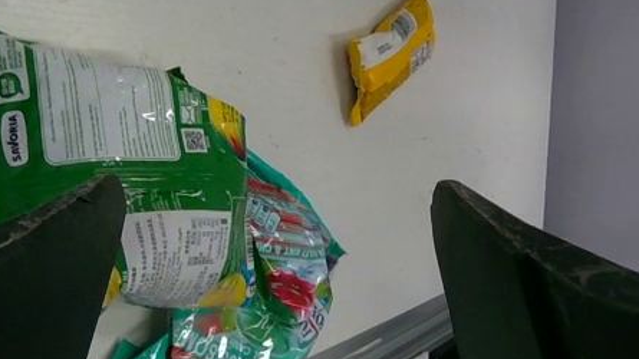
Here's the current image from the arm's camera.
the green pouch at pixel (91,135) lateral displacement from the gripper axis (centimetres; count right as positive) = -7.7
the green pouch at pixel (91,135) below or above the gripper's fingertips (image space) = above
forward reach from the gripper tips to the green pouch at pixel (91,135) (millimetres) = 59
